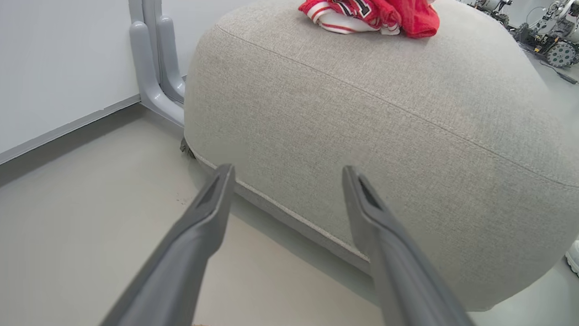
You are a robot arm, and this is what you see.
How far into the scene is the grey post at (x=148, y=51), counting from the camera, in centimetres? 55.3
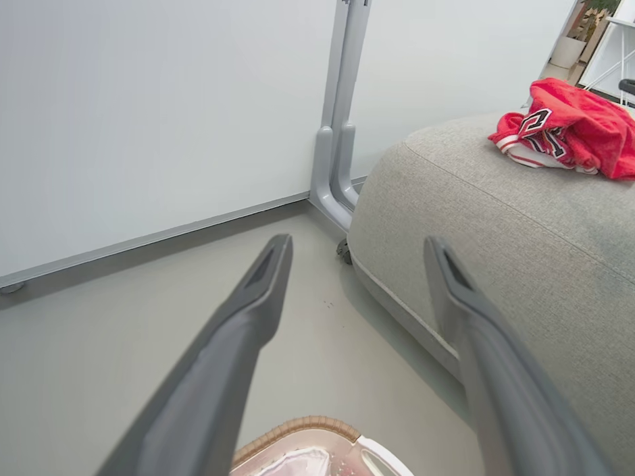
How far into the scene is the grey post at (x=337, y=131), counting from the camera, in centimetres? 72.2
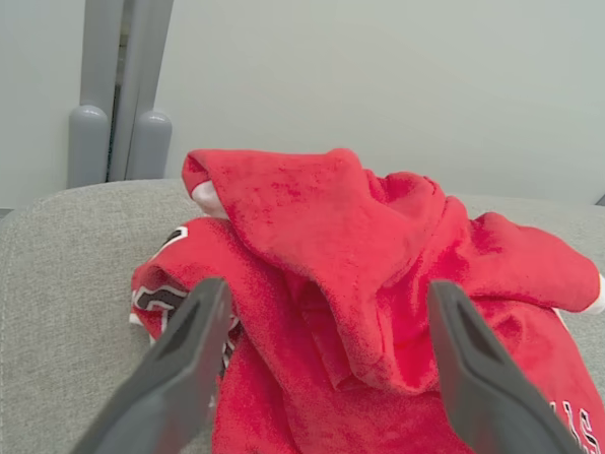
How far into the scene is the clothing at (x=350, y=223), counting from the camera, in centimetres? 17.5
